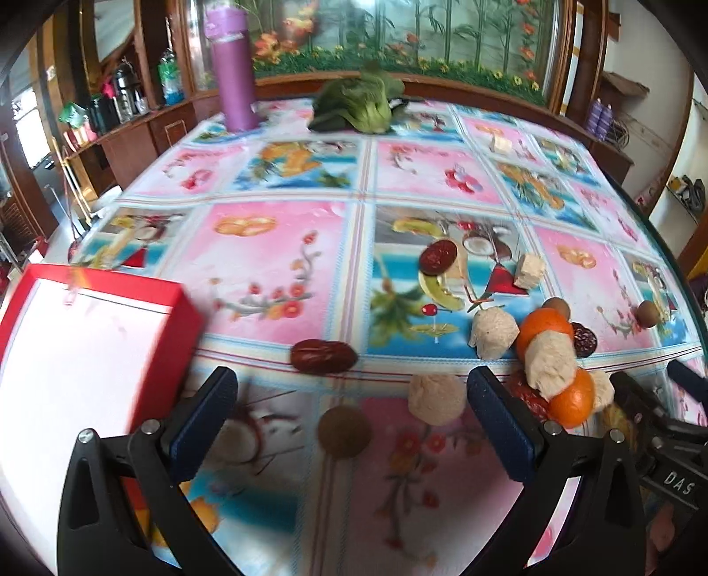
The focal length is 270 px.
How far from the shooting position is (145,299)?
0.13 m

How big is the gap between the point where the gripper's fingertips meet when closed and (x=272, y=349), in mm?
42

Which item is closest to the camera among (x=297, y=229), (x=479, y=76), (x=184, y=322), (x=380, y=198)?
(x=184, y=322)

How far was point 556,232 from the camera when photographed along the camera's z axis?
203 millimetres

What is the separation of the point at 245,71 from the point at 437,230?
379mm

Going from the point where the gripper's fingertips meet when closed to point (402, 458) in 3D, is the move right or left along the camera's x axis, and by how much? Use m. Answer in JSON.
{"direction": "right", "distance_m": 0.023}

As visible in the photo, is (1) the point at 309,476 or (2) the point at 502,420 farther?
(1) the point at 309,476

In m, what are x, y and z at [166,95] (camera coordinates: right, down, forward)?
(-0.899, -0.954, 0.826)

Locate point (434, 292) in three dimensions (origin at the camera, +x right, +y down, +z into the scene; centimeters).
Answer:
(5.1, 0.0, 16.1)

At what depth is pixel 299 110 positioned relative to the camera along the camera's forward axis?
0.40m

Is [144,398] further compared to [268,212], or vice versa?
[268,212]

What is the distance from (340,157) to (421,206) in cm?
11.9

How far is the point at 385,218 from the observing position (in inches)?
7.96

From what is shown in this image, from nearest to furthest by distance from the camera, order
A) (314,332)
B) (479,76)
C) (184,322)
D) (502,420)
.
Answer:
(502,420) → (184,322) → (314,332) → (479,76)

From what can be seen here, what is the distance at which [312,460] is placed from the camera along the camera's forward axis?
10.2cm

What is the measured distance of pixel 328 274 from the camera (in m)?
0.17

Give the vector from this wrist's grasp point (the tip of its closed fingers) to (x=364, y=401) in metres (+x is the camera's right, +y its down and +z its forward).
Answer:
(0.007, 0.016, -0.010)

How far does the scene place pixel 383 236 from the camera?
190mm

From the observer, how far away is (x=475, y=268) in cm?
17.2

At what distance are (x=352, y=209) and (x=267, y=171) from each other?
11.7cm

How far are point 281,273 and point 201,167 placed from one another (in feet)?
0.77

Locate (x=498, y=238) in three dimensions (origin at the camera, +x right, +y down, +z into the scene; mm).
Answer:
(117, -43, 192)

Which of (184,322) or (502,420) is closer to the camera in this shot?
(502,420)

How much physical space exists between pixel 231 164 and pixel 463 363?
309 millimetres

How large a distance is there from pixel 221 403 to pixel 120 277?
4.23 inches

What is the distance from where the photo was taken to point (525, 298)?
0.515ft

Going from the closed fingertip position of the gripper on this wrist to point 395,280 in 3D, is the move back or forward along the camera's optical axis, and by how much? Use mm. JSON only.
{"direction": "forward", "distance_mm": 36}
